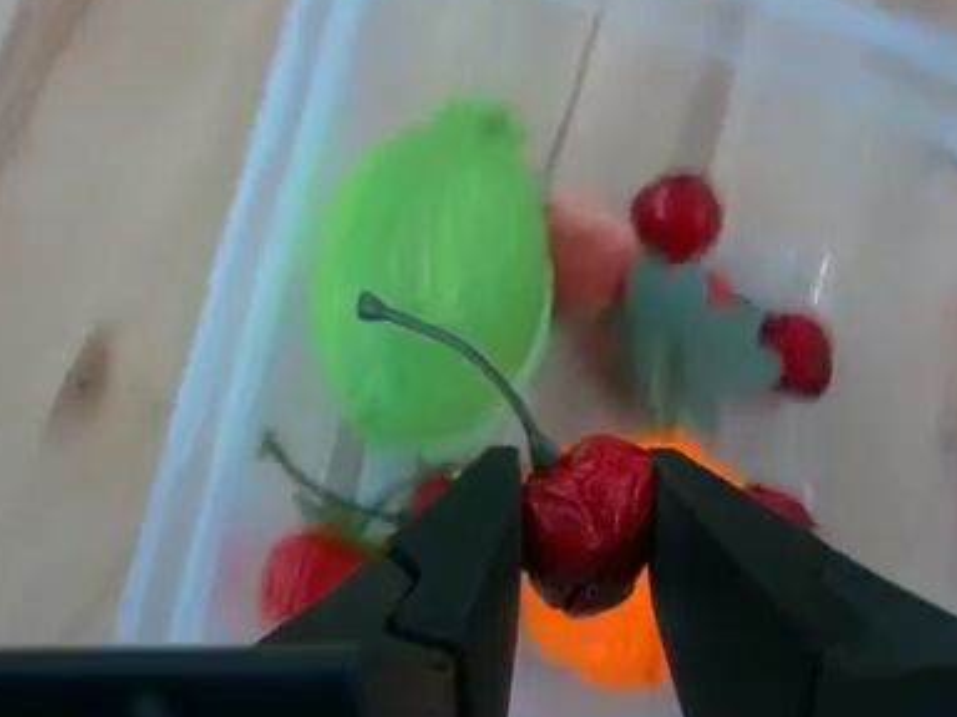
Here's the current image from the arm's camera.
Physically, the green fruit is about 2.8 inches in length.
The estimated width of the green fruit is 1.8 inches.
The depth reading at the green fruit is 5.8 inches.
